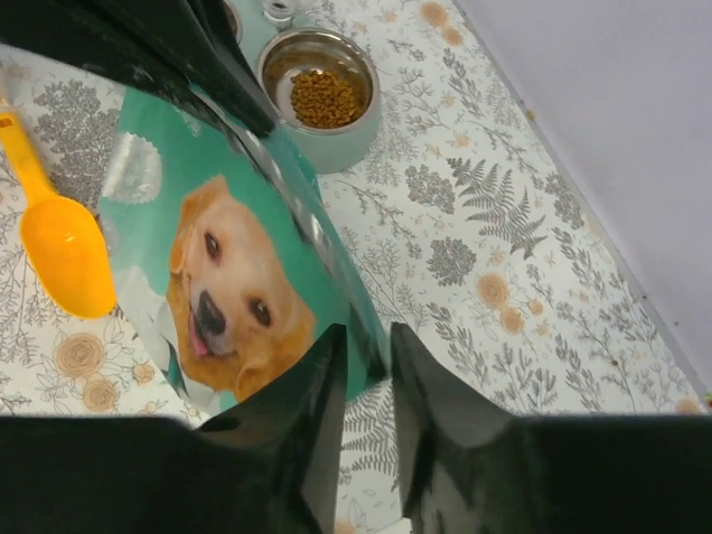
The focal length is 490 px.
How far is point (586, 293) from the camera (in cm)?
59.8
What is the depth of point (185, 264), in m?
0.236
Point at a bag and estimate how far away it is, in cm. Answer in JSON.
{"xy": [235, 279], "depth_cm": 21.2}
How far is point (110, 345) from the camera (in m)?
0.444
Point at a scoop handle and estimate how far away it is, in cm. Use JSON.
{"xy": [11, 134], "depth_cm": 44.4}
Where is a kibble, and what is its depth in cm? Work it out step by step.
Pixel: (325, 100)
Edge pixels: (291, 99), (361, 99)
Apparent span = 361 - 291 = 70 px
Physical span: about 7.9 cm
Depth = focal length * physical span / apparent span = 490 * 7.9 / 70 = 55.3 cm
